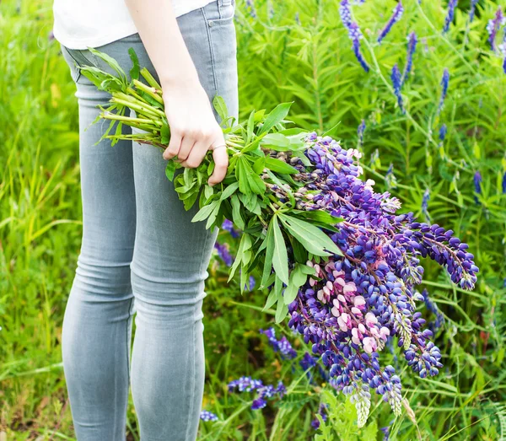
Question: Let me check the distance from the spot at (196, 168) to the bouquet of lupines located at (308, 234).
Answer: Best guess: 19.3 centimeters.

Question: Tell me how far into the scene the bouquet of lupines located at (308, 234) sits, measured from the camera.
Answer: I'd say 138.8 centimeters.

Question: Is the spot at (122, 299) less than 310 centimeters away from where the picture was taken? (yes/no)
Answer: yes

